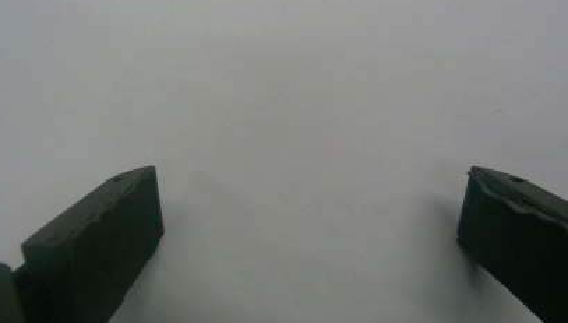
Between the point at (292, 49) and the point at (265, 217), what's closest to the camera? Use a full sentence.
When the point at (292, 49) and the point at (265, 217) are compared by distance to the camera, the closer is the point at (265, 217).
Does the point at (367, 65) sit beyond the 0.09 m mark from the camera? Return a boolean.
true
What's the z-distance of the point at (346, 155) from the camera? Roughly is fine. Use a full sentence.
Relative to the camera, the point at (346, 155) sits at a depth of 0.11 m.
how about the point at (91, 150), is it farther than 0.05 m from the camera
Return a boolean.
true
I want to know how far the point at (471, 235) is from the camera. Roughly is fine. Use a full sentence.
From the look of it, the point at (471, 235) is 0.08 m from the camera.
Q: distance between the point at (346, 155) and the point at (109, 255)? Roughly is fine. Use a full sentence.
The distance of the point at (346, 155) from the point at (109, 255) is about 0.08 m.
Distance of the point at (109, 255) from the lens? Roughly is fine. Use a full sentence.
The distance between the lens and the point at (109, 255) is 0.06 m.
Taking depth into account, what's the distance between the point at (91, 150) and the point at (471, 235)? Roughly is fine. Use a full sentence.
Measured point to point, the point at (91, 150) and the point at (471, 235) are 0.12 m apart.
